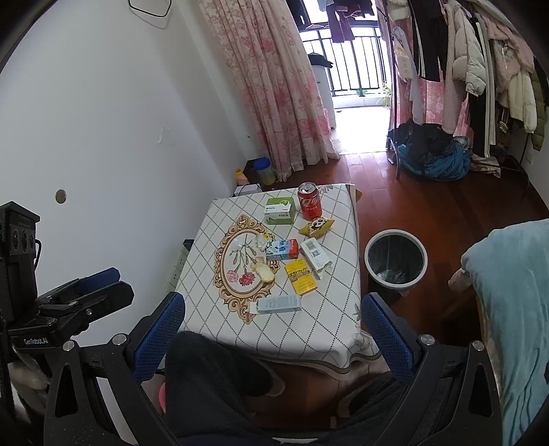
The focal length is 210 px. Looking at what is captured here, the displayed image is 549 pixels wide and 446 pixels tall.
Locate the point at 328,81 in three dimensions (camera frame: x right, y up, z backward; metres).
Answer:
(0.517, 1.427, -1.560)

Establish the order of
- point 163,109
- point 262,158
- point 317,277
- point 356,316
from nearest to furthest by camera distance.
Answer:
point 356,316 < point 317,277 < point 163,109 < point 262,158

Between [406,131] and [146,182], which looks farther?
[406,131]

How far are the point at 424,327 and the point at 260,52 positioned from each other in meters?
1.62

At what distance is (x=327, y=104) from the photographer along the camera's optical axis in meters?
1.74

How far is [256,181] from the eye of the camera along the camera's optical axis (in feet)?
5.42

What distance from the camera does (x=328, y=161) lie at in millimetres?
1593

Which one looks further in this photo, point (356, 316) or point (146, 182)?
point (146, 182)

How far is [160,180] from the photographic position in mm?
823

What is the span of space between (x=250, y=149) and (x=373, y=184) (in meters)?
1.04

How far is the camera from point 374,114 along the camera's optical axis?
2.04 meters

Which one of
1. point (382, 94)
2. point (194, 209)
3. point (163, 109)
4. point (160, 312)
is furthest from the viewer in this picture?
point (382, 94)

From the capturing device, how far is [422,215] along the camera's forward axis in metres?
1.01

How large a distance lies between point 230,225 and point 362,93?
2747mm

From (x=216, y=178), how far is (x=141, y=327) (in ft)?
4.31

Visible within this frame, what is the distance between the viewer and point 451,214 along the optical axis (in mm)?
942

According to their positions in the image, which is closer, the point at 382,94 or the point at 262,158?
the point at 262,158

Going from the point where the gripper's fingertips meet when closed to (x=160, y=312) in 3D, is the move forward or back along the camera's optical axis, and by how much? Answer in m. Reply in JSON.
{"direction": "back", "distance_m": 0.043}

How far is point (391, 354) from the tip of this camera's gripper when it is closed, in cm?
7.9

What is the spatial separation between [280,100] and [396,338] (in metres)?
1.43

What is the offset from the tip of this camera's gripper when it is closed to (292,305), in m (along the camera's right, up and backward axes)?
(0.045, -0.133, -0.348)

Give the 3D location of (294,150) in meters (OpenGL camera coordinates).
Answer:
(0.161, 0.621, -1.499)

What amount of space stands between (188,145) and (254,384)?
1.13 meters

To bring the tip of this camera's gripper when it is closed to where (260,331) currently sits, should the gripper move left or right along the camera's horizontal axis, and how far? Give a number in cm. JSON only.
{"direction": "left", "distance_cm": 3.1}

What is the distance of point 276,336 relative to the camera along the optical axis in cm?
45.7

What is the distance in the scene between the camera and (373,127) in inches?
71.41

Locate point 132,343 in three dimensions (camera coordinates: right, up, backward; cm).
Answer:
(-5.8, -4.5, -6.4)
